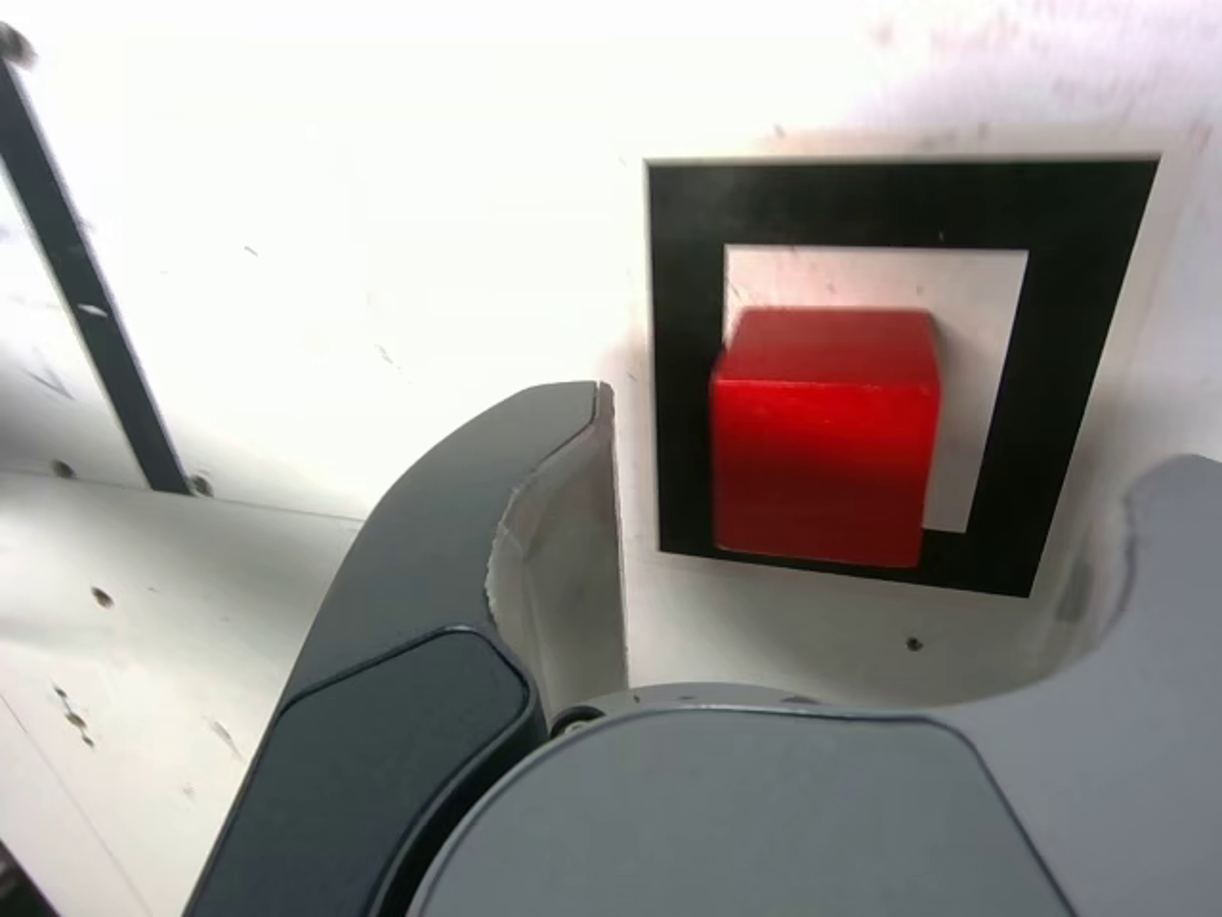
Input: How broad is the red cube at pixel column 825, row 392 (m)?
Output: 0.04 metres
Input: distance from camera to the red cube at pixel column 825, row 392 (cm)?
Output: 13 centimetres
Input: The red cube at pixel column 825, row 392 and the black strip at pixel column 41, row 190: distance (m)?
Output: 0.23 metres
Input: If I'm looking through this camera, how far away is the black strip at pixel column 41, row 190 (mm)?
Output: 213 millimetres
